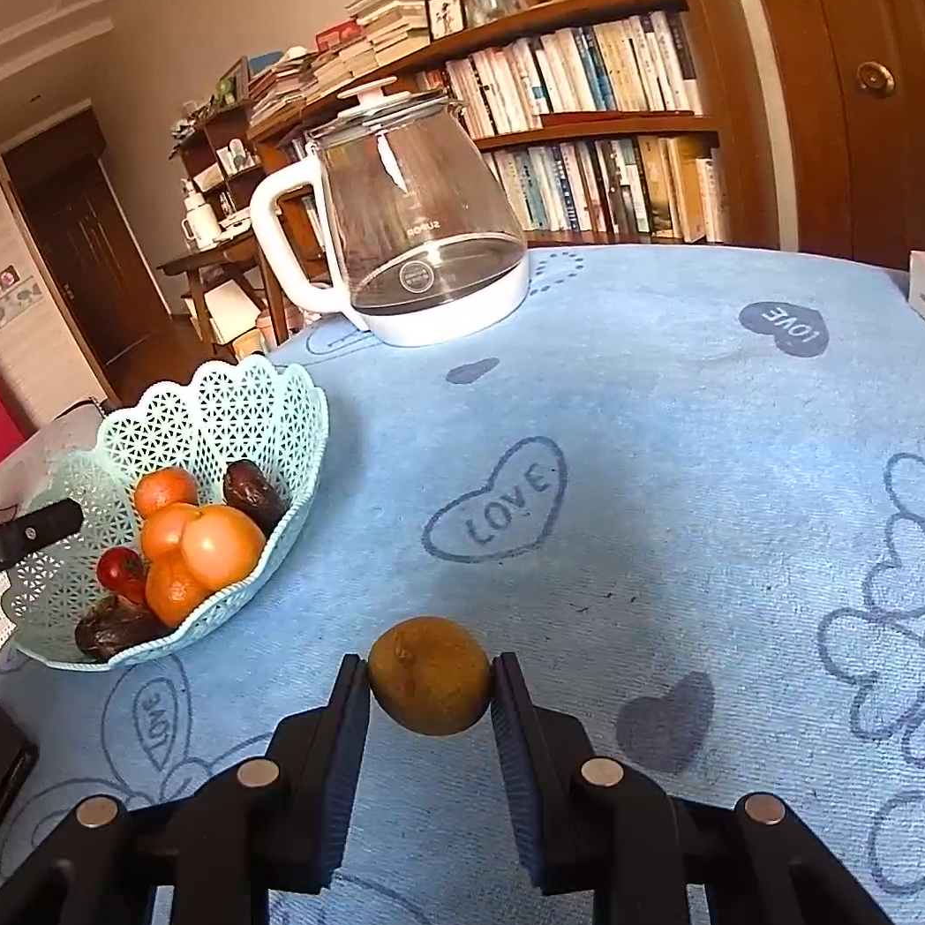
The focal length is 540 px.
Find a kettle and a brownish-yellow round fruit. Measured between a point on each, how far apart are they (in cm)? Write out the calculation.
Kettle: pixel (422, 237), depth ≈ 34.3 cm
Brownish-yellow round fruit: pixel (432, 680), depth ≈ 11.2 cm
Offset in the image plane ≈ 23.7 cm
Depth offset = 34.3 - 11.2 = 23.1 cm
Distance = sqrt(offset in the image plane^2 + depth offset^2) = sqrt(23.7^2 + 23.1^2) = 33.1 cm
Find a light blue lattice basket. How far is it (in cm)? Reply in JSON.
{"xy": [259, 412], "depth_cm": 31.8}
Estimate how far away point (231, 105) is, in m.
1.704
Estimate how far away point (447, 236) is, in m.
0.342
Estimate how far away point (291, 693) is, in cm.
20.8
